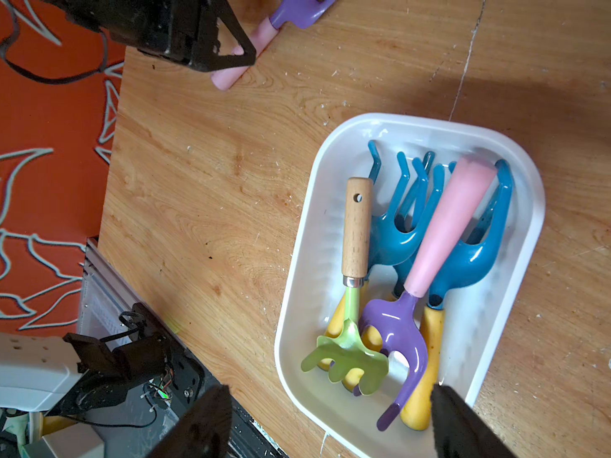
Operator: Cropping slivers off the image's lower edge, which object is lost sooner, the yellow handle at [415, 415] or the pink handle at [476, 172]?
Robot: the yellow handle
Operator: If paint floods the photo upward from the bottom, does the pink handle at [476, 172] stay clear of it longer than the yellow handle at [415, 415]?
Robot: yes
